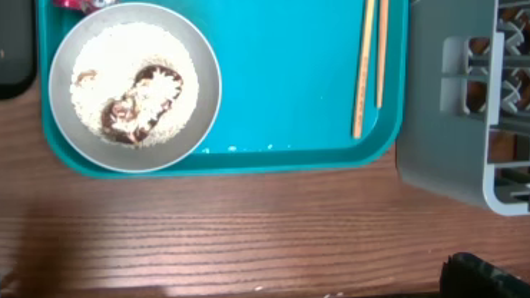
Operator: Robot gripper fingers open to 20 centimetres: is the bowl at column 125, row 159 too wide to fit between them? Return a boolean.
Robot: false
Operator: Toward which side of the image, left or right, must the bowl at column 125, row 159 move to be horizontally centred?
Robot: right
